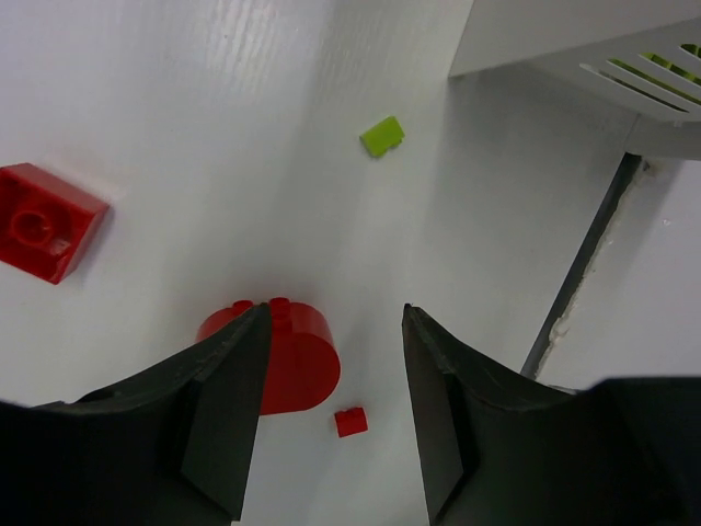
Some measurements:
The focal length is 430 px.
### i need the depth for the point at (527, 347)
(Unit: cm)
23.7 cm

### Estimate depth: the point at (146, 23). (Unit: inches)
6.1 in

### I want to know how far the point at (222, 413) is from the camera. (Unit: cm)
10.0 cm

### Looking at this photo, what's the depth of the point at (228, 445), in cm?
10.4 cm

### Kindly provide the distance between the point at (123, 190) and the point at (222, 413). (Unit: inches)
4.6 in

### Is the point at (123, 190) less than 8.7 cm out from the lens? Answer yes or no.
No

